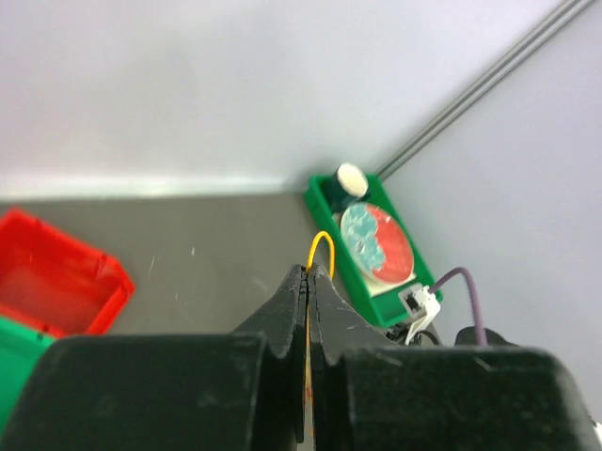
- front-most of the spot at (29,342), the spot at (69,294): the spot at (29,342)
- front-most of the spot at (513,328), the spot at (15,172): the spot at (15,172)
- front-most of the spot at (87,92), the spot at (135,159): the spot at (87,92)
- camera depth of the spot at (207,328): 603 millimetres
